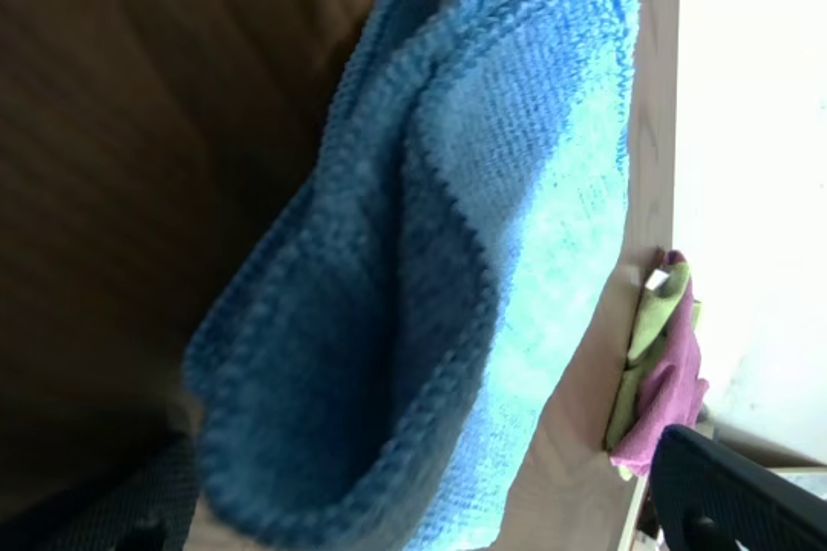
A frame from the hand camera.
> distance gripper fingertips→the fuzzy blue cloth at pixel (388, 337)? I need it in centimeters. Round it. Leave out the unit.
2
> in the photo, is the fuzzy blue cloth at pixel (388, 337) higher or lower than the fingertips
higher
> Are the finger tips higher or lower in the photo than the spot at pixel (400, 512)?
higher
